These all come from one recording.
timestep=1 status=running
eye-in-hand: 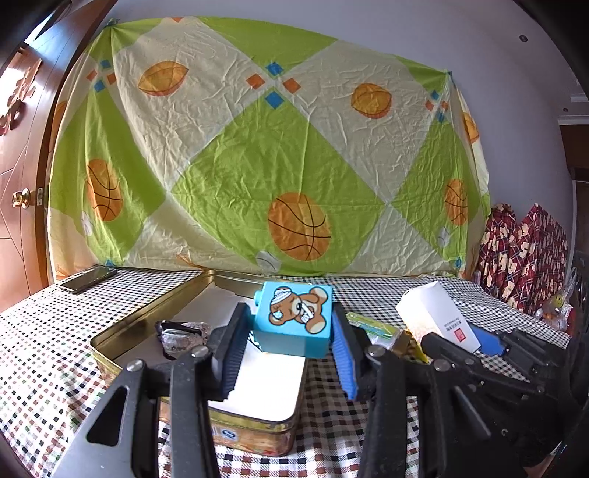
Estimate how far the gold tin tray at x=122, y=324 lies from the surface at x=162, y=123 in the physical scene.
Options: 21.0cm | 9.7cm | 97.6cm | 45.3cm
45.3cm

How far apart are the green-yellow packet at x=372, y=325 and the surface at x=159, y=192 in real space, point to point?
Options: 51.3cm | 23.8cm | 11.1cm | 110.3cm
51.3cm

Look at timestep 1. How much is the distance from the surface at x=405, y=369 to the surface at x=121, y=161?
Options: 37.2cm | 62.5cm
62.5cm

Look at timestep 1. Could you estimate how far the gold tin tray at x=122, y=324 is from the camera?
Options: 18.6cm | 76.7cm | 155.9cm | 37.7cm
18.6cm

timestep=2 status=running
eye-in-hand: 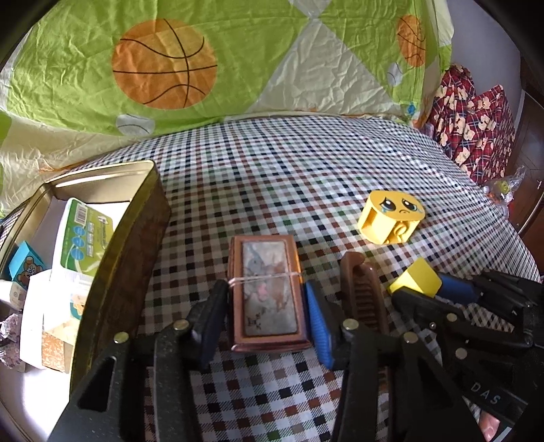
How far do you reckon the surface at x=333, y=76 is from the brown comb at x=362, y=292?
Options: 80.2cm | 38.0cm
38.0cm

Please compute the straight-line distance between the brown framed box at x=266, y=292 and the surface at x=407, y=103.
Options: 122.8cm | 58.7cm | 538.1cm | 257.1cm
58.7cm

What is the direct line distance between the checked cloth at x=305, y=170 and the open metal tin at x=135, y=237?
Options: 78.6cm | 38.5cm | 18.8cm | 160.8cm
18.8cm

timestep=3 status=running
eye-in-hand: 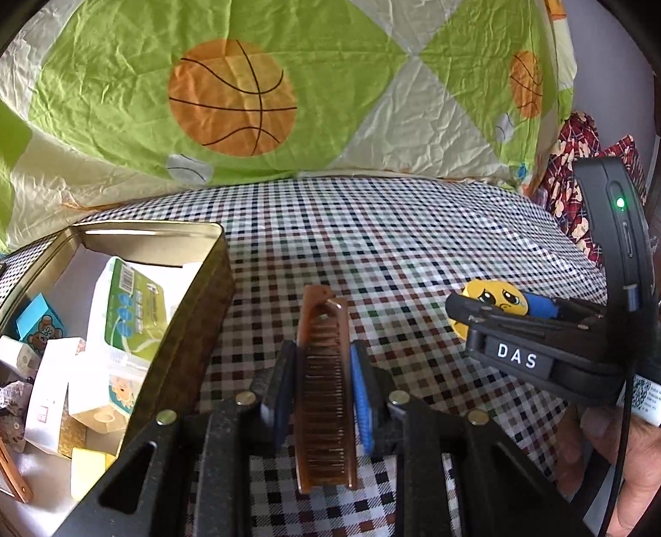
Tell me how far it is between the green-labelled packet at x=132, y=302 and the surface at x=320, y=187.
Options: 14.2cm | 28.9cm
28.9cm

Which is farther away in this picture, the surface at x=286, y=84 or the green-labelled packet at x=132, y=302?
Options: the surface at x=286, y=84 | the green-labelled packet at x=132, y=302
the surface at x=286, y=84

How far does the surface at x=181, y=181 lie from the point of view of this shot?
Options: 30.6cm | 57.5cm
30.6cm

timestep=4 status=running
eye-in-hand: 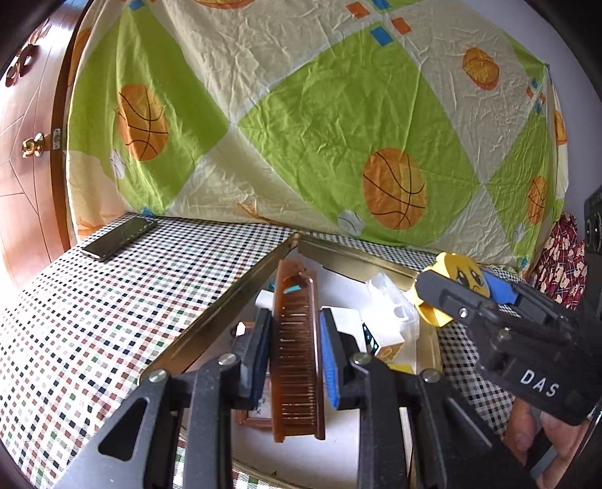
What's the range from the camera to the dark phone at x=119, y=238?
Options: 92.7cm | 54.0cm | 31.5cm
31.5cm

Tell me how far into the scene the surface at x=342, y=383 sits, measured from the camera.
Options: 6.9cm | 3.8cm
6.9cm

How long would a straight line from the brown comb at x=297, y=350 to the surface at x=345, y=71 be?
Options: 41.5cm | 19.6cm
41.5cm

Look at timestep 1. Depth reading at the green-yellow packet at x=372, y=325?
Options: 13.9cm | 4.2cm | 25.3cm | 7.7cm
25.3cm

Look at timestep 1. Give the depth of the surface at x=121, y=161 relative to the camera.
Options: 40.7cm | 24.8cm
40.7cm

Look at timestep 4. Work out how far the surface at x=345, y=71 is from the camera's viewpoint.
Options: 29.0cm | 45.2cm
29.0cm

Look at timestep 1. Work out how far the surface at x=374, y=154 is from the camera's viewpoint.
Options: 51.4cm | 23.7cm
51.4cm

